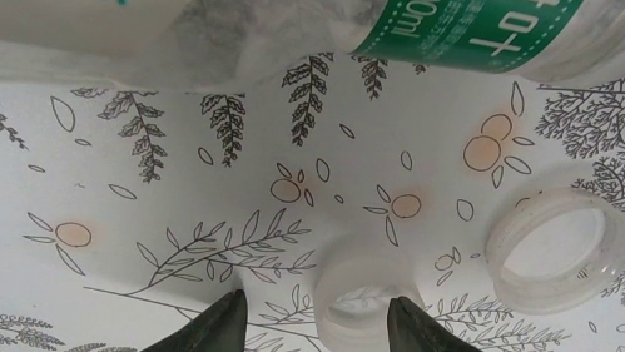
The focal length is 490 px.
left or right of the gripper, the small translucent white cap at (561, 247)?
Answer:
right
left or right of the gripper, the dark green label?
Answer:
right
Robot self-check: advance 0.03 m in gripper direction; still short of the small translucent white cap at (561, 247)?
Answer:
no
What depth would a depth sensor at the camera report for the dark green label? A rough figure will do.
Answer:
0.06 m
